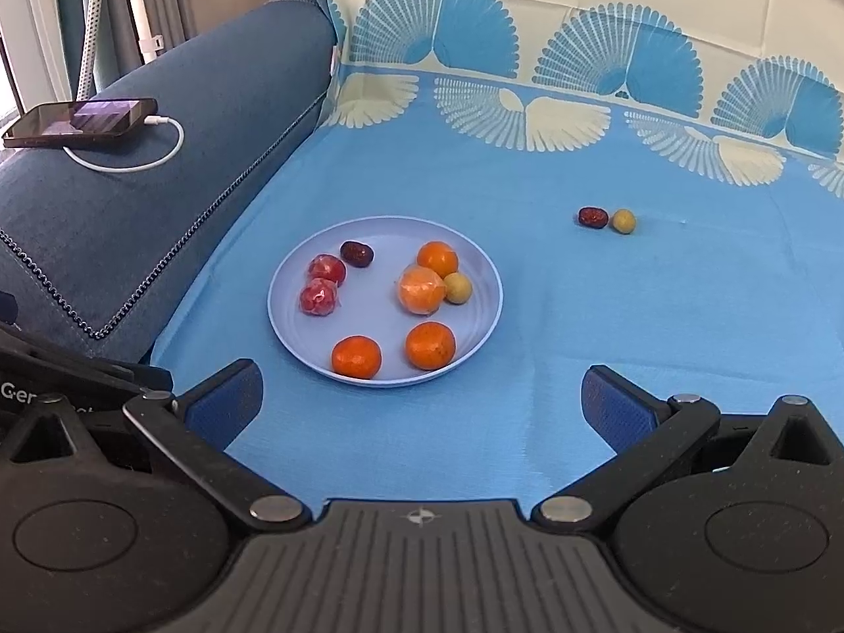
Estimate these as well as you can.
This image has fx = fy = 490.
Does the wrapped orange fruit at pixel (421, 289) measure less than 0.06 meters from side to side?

yes

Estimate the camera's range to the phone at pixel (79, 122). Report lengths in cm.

36.4 centimeters

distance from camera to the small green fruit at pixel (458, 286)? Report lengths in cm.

42.3 centimeters

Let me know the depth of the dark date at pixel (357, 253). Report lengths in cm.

46.0 centimeters

